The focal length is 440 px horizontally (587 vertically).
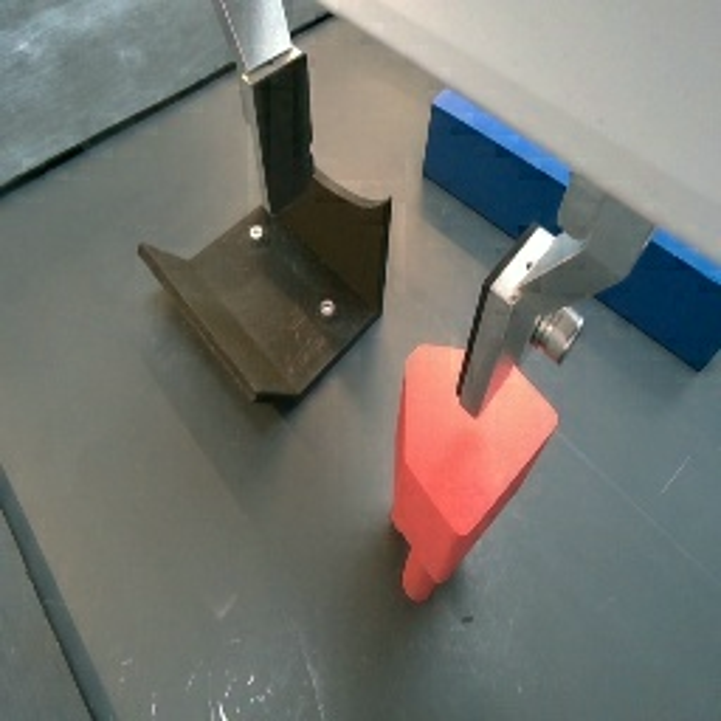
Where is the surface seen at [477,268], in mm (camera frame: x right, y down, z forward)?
(92, -51, 324)

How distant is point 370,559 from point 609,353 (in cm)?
19.3

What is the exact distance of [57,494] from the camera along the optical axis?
242mm

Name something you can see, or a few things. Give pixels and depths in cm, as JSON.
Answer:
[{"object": "peg", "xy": [274, 283], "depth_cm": 30.5}]

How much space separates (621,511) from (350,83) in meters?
0.363

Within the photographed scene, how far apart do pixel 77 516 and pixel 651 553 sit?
12.25 inches

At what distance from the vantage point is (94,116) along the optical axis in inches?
14.87

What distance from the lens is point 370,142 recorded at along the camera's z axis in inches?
15.41

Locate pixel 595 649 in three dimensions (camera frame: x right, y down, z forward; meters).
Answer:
(0.119, 0.106, 0.213)

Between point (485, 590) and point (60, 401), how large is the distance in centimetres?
26.1

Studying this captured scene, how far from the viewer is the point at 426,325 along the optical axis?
30.0 cm

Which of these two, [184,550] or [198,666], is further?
[184,550]

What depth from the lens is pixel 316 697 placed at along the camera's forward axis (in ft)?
0.663

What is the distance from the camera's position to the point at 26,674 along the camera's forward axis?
0.185 metres

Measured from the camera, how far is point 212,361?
0.283 metres

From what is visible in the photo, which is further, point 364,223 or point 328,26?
point 328,26

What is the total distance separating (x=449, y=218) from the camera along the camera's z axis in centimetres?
34.8
